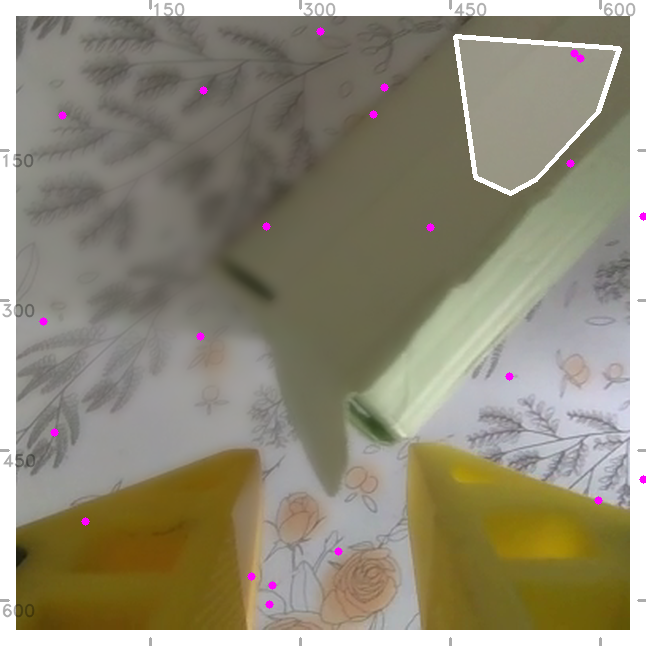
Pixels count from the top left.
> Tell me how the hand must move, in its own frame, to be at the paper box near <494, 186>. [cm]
3.3 centimetres to the right, 2.7 centimetres up and 5.3 centimetres forward
